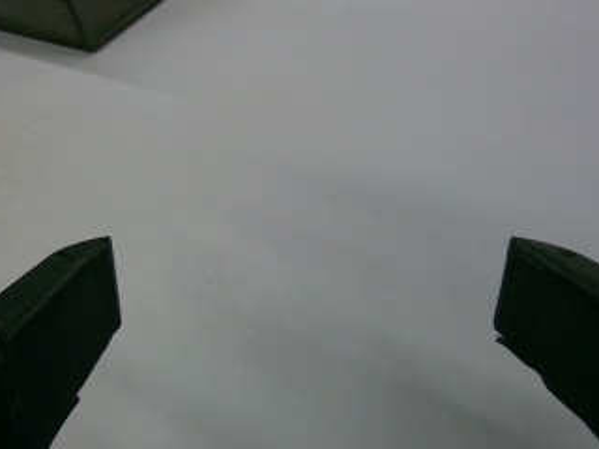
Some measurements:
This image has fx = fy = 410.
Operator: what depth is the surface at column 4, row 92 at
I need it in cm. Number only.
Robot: 21.7
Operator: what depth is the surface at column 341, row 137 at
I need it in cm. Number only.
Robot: 18.8
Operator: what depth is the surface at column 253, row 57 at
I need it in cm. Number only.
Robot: 23.1
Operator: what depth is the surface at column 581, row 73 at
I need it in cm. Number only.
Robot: 21.3
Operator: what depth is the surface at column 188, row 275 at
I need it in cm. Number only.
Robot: 14.5
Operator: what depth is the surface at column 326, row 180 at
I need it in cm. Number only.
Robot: 17.2
